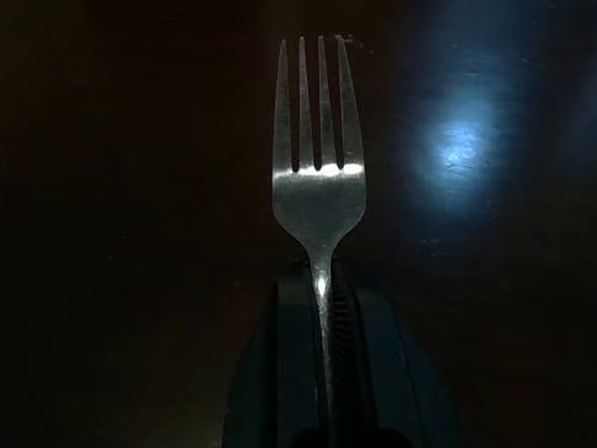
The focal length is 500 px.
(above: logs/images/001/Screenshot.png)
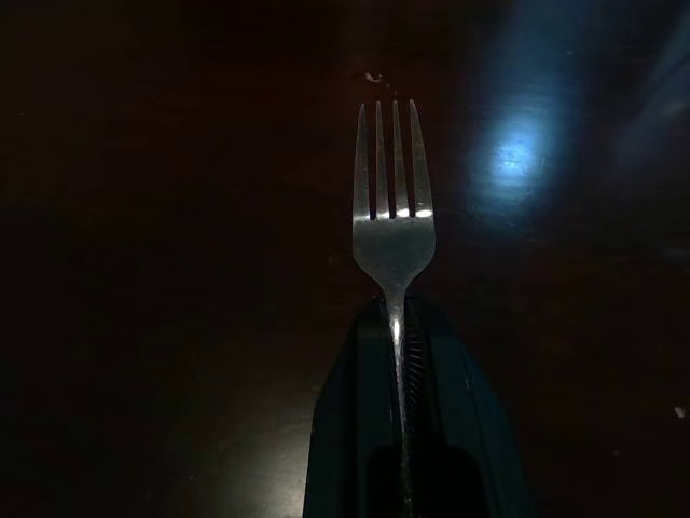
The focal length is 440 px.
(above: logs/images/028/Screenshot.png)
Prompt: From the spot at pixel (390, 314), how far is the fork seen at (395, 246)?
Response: 19 mm

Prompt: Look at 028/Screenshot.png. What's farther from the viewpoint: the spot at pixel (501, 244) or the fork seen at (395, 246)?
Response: The spot at pixel (501, 244)

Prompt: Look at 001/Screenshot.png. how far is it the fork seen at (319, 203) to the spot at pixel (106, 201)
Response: 137 mm

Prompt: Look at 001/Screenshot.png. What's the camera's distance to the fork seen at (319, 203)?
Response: 118 mm

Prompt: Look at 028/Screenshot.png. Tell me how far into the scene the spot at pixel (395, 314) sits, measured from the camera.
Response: 103 mm

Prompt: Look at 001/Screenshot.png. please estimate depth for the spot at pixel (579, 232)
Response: 215 mm

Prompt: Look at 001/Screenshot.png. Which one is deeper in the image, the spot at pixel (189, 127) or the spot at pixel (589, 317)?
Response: The spot at pixel (189, 127)

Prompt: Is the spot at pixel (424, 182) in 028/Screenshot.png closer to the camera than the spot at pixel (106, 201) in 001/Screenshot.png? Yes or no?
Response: Yes

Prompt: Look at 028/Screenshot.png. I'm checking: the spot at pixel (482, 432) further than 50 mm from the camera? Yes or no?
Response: Yes

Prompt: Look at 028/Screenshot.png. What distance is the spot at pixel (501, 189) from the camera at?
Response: 235 mm

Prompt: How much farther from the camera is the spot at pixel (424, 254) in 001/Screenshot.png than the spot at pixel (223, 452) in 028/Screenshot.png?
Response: 56 mm

